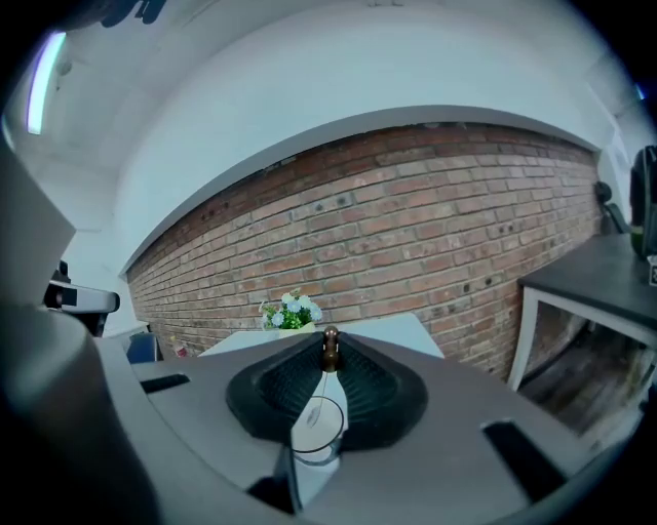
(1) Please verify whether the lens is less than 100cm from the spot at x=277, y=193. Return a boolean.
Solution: True
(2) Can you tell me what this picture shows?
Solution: A fisheye view from a gripper shows its dark fingers in front of a pale table with a small pot of white and blue flowers, a brick wall behind, and a dark-topped table to the right.
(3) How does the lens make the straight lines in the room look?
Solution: Curved, with strong fisheye distortion
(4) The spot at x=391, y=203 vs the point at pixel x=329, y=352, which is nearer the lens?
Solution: The point at pixel x=329, y=352.
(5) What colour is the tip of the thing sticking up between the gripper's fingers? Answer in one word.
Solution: Brown
